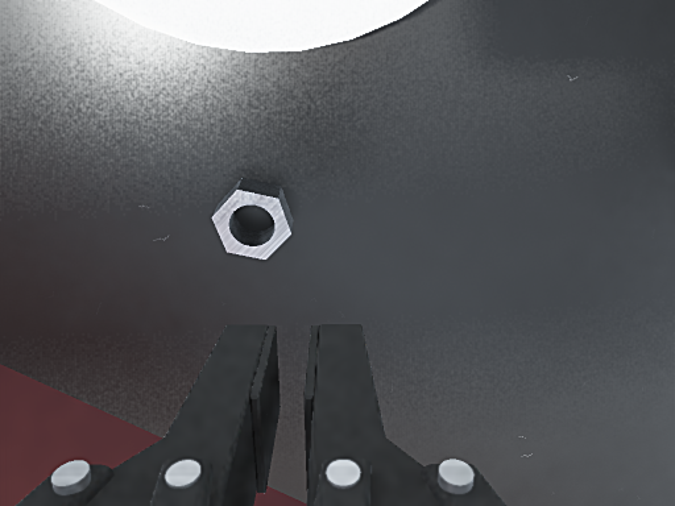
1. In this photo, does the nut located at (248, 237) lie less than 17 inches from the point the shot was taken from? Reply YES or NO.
YES
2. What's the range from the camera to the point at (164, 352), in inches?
9 inches
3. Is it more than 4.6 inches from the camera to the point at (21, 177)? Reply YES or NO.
YES
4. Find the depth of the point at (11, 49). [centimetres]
16 centimetres
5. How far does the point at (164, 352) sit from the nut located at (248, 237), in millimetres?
75 millimetres
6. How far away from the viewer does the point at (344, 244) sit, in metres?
0.20 metres
